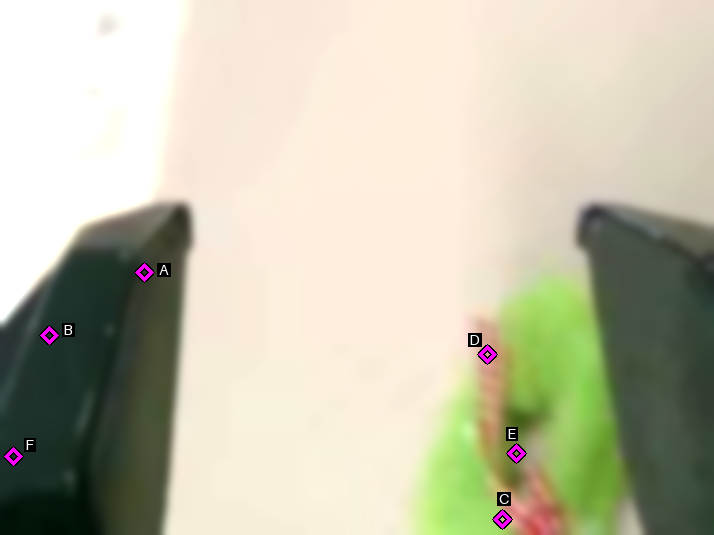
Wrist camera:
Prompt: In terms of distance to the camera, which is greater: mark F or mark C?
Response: mark C

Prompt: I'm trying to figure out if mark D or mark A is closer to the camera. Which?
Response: mark A

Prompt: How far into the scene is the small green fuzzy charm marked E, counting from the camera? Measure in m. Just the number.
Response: 0.243

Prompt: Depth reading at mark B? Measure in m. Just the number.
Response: 0.069

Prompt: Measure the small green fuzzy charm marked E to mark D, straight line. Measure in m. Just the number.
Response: 0.029

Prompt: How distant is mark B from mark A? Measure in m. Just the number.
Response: 0.011

